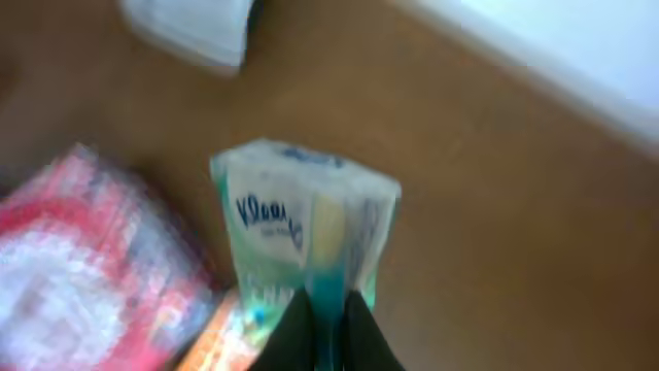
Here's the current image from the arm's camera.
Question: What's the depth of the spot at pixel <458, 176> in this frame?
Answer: 29.7 centimeters, roughly.

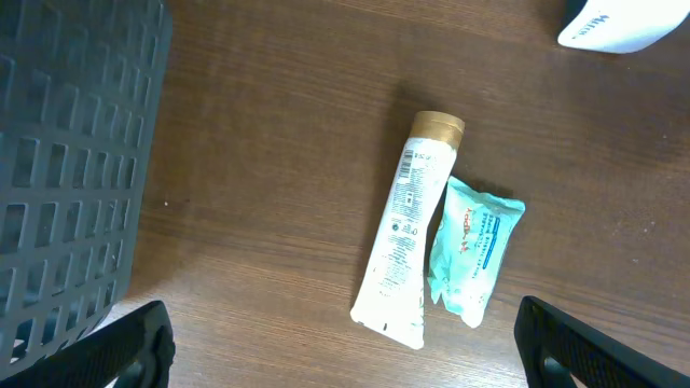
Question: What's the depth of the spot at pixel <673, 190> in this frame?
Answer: 36.3 centimeters, roughly.

